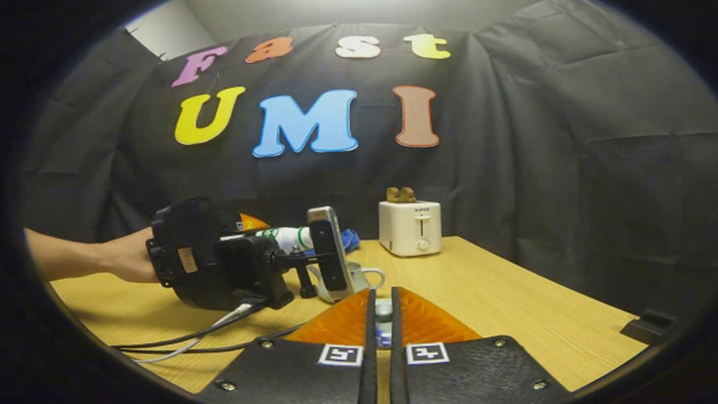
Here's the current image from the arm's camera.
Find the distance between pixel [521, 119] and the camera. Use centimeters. 60.7 centimeters
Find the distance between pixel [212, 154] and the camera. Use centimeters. 76.2 centimeters
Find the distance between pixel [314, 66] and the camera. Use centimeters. 74.5 centimeters
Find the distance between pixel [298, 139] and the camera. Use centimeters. 75.9 centimeters
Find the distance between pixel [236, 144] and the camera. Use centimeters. 76.1 centimeters
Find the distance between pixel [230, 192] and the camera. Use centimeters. 77.1 centimeters
